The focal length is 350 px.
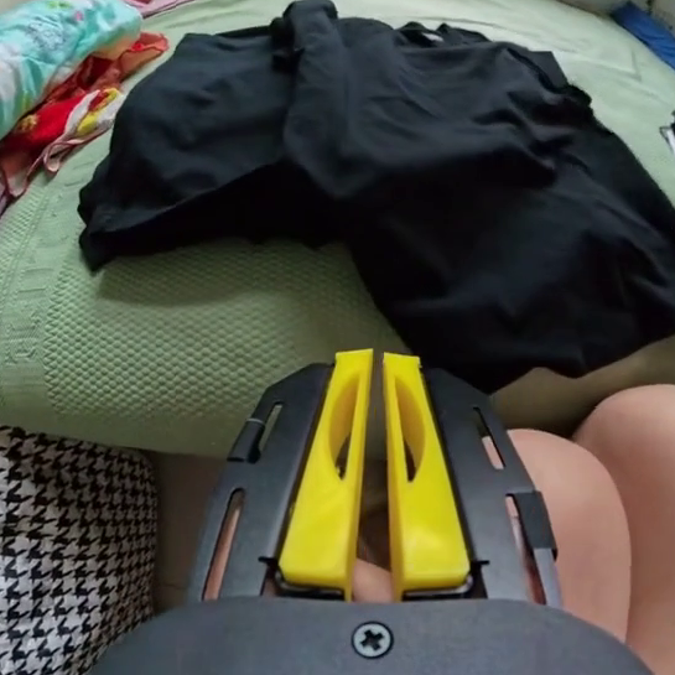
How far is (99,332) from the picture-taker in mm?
228

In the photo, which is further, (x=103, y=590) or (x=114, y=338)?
(x=103, y=590)

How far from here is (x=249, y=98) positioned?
256mm

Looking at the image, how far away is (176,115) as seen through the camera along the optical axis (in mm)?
238

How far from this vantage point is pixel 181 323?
23.1cm

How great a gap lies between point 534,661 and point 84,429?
0.314 metres

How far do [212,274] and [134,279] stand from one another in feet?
0.214

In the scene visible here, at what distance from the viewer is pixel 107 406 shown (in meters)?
0.228

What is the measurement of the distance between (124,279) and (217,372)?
0.360ft

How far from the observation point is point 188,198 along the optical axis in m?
0.213

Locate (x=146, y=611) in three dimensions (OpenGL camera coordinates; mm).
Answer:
(-341, -444, -422)

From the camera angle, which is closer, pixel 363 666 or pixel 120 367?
pixel 363 666

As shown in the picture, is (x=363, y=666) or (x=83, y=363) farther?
(x=83, y=363)

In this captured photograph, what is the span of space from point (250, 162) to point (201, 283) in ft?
0.308

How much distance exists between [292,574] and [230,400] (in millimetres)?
184

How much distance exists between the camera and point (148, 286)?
240mm

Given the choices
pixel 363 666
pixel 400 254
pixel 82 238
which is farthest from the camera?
pixel 82 238

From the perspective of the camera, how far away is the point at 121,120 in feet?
0.730

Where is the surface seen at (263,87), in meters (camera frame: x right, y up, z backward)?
(-0.070, 0.219, -0.261)

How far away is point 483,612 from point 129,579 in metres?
0.531

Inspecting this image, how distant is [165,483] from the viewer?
55.3 centimetres

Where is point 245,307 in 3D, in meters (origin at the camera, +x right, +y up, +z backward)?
(-0.063, 0.021, -0.234)

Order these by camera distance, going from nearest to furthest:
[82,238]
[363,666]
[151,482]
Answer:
[363,666]
[82,238]
[151,482]
